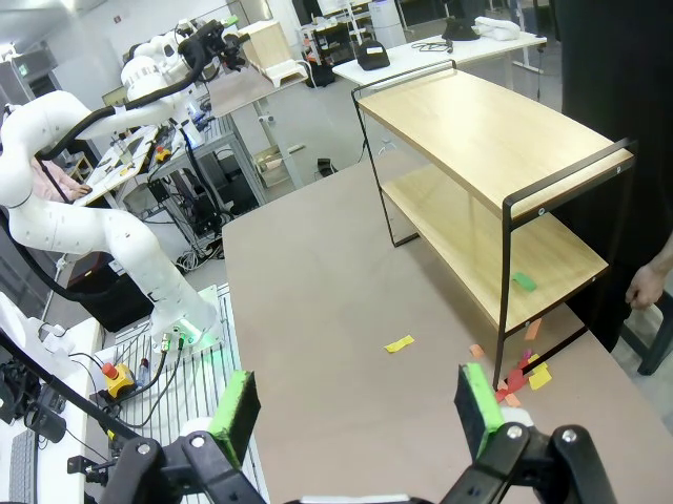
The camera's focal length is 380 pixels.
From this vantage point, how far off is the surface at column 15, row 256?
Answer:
About 2.71 metres from the camera.
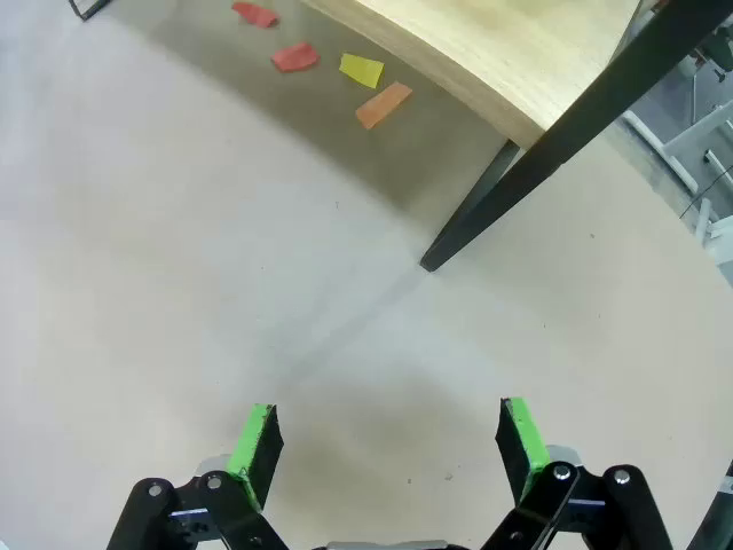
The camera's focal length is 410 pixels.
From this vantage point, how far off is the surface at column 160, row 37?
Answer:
About 0.28 metres from the camera.
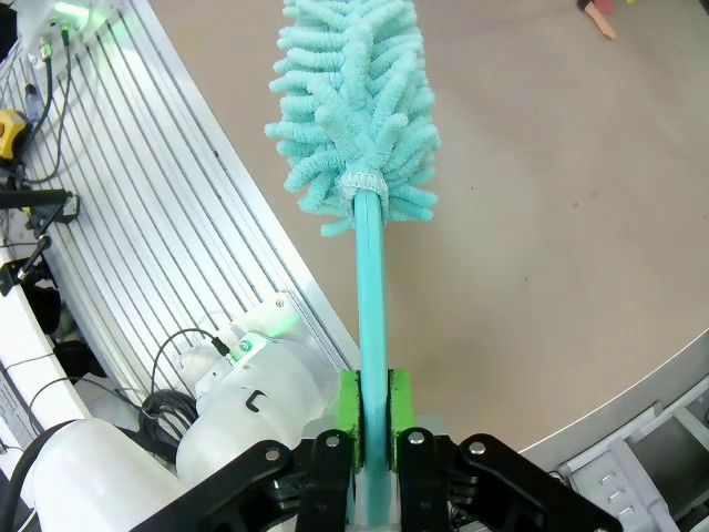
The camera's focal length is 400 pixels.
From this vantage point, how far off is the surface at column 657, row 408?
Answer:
About 1.19 metres from the camera.
